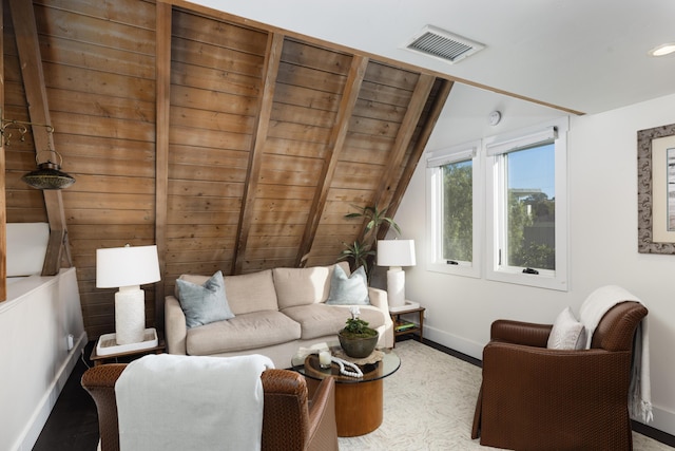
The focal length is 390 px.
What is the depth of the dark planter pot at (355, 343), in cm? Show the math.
Edge pixels: (338, 338), (378, 338)
True size ≈ 27.0 cm
Apparent size = 378 - 338 = 40 px
Depth = focal length * true size / apparent size = 390 * 27.0 / 40 = 263.2 cm
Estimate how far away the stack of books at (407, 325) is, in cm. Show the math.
Edge pixels: (394, 327), (417, 324)
True size ≈ 24.8 cm
Apparent size = sqrt((417 - 394)^2 + (327 - 324)^2) = 23 px
Depth = focal length * true size / apparent size = 390 * 24.8 / 23 = 420.5 cm
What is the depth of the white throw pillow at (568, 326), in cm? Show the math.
Edge pixels: (568, 307), (568, 350)
True size ≈ 25.1 cm
Apparent size = 350 - 307 = 43 px
Depth = focal length * true size / apparent size = 390 * 25.1 / 43 = 227.7 cm
